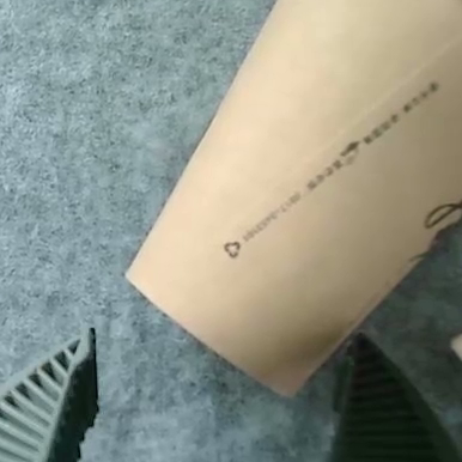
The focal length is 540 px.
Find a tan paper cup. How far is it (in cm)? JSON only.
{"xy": [377, 102], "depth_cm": 10.6}
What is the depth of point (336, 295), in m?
0.116
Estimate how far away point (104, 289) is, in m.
0.177
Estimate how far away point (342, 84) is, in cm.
10.8
